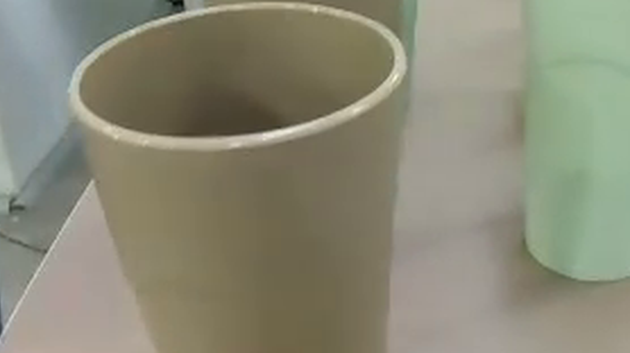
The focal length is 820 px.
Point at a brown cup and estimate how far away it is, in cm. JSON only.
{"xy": [295, 152], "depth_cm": 17.6}
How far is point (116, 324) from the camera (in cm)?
34.9
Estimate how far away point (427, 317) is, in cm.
35.6
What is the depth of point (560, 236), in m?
0.37
